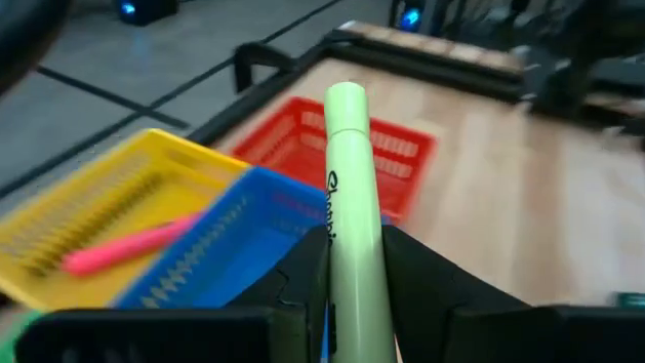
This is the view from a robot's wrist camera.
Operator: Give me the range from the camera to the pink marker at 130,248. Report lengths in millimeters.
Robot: 252 millimetres
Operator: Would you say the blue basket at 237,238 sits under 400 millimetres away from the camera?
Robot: yes
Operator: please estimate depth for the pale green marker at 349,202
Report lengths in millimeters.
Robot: 101 millimetres
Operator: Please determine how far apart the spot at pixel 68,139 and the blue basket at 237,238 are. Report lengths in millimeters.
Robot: 1911 millimetres
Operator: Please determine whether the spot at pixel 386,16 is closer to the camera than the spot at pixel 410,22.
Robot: no
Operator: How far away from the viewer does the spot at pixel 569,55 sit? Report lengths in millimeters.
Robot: 415 millimetres
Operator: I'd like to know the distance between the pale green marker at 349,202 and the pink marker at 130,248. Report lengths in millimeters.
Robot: 219 millimetres
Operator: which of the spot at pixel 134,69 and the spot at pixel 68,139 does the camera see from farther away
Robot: the spot at pixel 134,69
